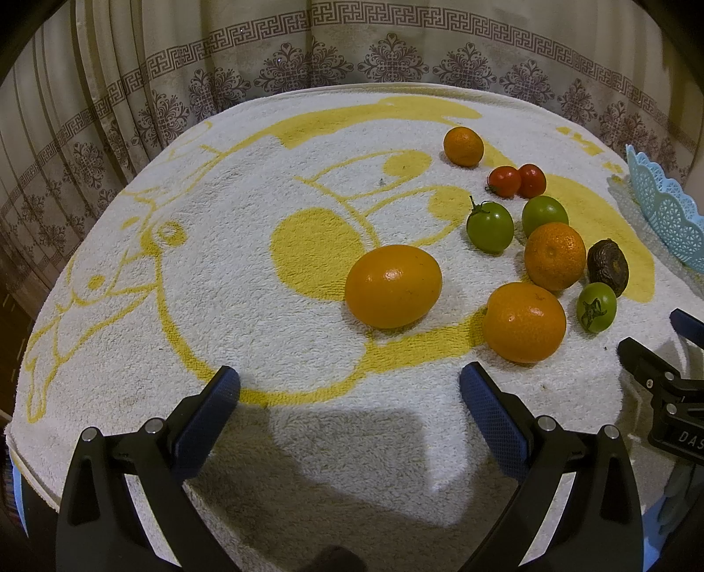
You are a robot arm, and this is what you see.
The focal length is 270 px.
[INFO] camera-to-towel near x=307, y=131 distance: 255 mm
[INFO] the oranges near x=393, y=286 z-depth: 105 mm
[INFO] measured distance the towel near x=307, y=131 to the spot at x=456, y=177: 165 mm
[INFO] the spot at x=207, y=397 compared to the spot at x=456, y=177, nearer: the spot at x=207, y=397
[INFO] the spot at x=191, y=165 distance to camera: 243 mm
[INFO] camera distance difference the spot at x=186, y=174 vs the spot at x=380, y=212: 57 mm
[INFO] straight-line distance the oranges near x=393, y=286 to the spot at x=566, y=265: 99 mm
